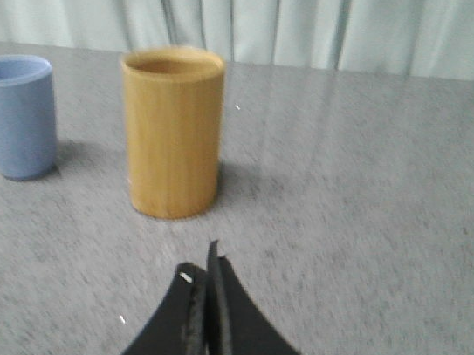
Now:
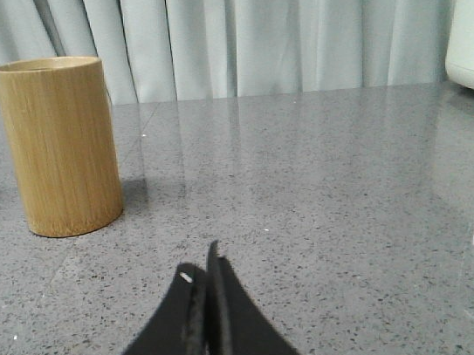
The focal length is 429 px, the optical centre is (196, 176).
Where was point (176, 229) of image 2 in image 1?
[266, 233]
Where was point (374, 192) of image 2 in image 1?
out of view
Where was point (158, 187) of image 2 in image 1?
[251, 179]
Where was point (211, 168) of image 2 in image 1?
[304, 164]
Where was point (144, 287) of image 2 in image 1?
hidden
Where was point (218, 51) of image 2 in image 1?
[328, 19]
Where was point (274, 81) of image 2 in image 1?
[382, 59]
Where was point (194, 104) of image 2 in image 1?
[290, 72]
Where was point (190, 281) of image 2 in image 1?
on the gripper
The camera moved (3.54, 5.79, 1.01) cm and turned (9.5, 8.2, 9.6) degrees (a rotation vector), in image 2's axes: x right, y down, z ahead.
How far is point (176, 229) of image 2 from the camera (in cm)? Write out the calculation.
Same point in image 1: (266, 233)
Lens distortion: small
Without the rotation = (266, 233) rotated by (-9.5, -8.2, -9.6) degrees = (220, 298)
Parallax in y = 298 - 229 = 69 px
Pixels from centre = 298 - 176 = 122 px
Depth = (focal length × move down - pixels from centre × move ahead) / parallax = (429 × 5.79 - 122 × 1.01) / 69 = (2483.91 - 123.22) / 69 = 2360.69 / 69 = 34.2 cm
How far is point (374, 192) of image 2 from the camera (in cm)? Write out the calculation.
Same point in image 1: out of view, so can't triangulate
Estimated depth ≈ 37.3 cm
